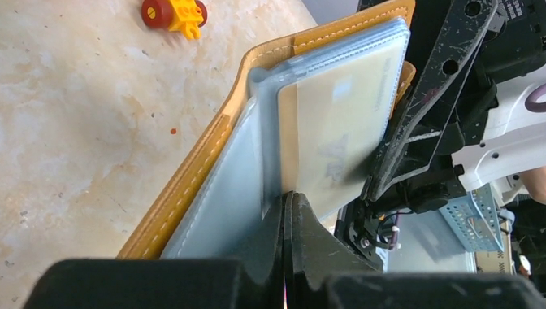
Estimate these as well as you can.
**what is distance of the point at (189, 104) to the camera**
The distance between the lens and the point at (189, 104) is 33.6 centimetres.

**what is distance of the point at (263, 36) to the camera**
The distance between the lens and the point at (263, 36) is 48.0 centimetres.

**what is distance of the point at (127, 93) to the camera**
The distance between the lens and the point at (127, 93) is 29.0 centimetres.

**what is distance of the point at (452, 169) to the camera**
The distance between the lens and the point at (452, 169) is 41.8 centimetres.

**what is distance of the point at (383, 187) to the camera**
The distance between the lens and the point at (383, 187) is 17.4 centimetres.

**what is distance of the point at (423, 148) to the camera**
The distance between the lens and the point at (423, 148) is 20.9 centimetres.

